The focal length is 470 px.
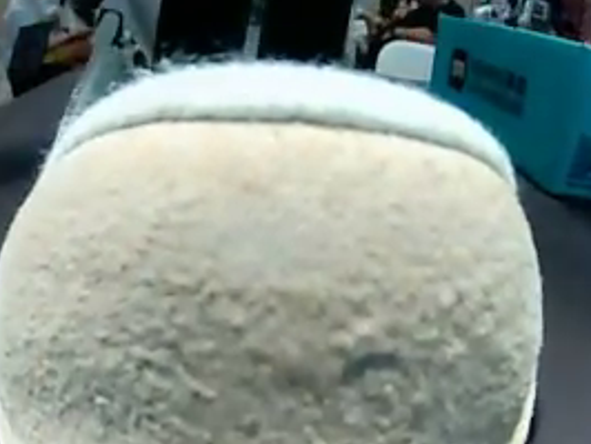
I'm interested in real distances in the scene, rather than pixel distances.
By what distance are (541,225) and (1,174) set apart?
43.4cm

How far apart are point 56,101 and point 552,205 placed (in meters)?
0.62

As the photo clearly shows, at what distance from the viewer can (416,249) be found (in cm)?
5.0

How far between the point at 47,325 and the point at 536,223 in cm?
35.1

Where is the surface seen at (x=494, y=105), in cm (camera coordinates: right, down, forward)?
(22.5, -13.7, 48.9)

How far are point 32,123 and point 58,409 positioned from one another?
0.53 metres

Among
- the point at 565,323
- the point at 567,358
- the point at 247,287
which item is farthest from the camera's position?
the point at 565,323

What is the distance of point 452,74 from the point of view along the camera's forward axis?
1.980ft

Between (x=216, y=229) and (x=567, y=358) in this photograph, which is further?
(x=567, y=358)

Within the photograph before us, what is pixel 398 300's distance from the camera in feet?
0.16

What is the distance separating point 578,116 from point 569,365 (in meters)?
0.26

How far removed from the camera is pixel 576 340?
202 mm

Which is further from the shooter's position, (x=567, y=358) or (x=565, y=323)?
(x=565, y=323)

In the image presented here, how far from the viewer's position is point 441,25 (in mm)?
631

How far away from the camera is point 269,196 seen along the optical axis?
0.161 feet

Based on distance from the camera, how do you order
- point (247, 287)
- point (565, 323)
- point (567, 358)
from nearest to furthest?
point (247, 287), point (567, 358), point (565, 323)

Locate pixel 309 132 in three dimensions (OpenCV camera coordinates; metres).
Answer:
(0.002, -0.010, 0.051)

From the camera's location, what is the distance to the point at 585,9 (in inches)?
178.97

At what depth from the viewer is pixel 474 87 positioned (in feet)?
1.76

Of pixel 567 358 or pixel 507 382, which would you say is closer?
pixel 507 382

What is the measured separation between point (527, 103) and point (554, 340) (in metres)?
0.30

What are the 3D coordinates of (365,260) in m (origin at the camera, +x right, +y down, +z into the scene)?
(0.007, 0.004, 0.049)

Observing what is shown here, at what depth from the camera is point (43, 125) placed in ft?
1.55
